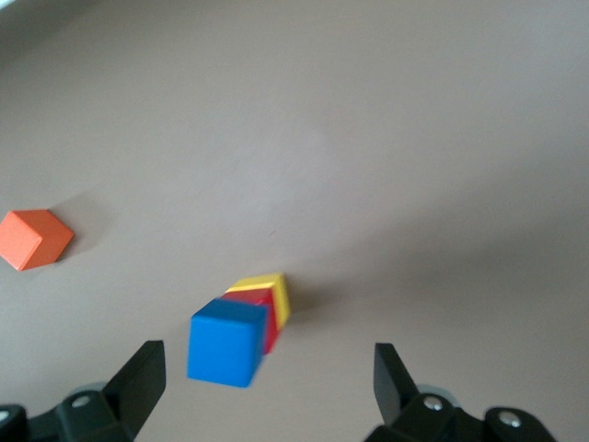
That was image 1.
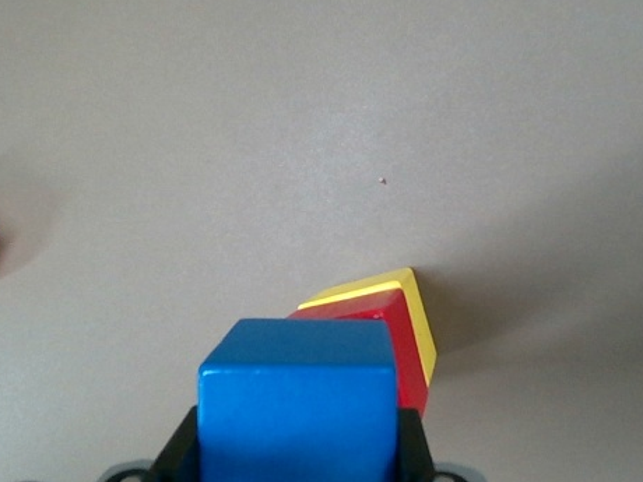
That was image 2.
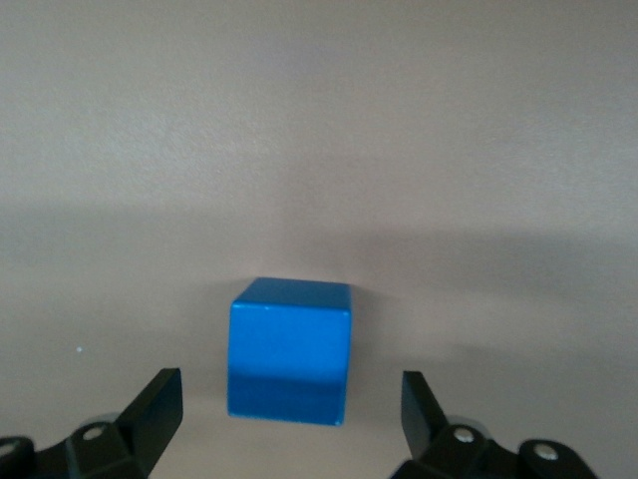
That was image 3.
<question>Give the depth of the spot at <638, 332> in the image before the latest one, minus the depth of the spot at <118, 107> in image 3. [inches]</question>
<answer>2.3 inches</answer>
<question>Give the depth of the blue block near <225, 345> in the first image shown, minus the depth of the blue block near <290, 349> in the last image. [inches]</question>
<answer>3.8 inches</answer>
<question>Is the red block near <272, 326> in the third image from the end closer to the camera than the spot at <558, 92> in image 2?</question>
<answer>No</answer>
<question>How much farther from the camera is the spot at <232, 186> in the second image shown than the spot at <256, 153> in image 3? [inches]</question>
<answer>4.3 inches</answer>
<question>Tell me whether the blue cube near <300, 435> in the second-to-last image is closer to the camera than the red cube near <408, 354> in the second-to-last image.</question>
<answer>Yes</answer>
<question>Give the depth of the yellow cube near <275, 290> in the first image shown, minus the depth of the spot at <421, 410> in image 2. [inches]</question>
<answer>5.6 inches</answer>
